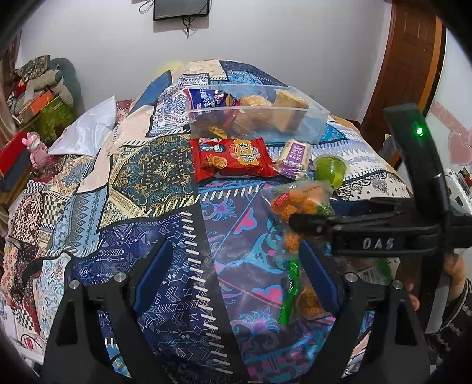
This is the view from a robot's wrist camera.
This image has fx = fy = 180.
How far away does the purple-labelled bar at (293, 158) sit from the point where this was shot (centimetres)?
24.3 centimetres.
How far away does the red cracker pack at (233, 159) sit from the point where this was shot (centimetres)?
24.8 centimetres.
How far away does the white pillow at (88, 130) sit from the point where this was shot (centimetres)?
60.2 centimetres.
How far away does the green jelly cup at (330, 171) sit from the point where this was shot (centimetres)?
23.3 centimetres.
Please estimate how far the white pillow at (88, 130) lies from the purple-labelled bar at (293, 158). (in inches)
34.9 inches.
